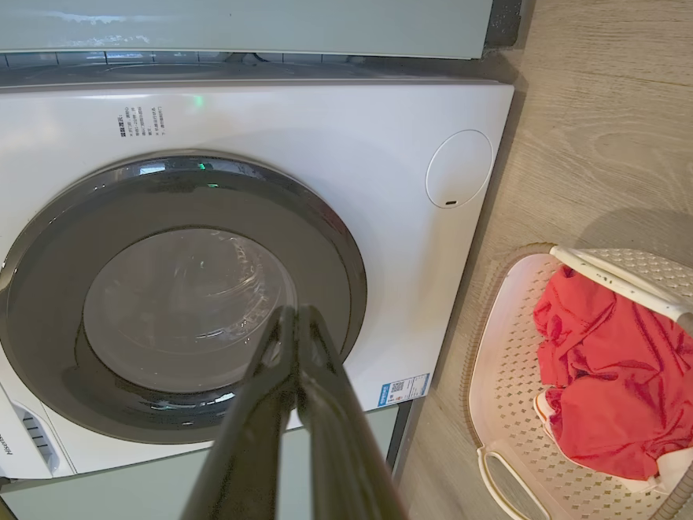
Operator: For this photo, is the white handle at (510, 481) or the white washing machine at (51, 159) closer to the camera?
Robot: white washing machine
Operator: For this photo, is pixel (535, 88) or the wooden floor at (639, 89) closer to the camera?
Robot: wooden floor at (639, 89)
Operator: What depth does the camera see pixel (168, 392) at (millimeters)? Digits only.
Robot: 583
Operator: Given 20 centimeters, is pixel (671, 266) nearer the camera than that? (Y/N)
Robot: N
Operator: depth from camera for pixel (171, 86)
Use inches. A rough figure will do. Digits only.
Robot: 15
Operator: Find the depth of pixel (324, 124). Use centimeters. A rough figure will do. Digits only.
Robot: 47
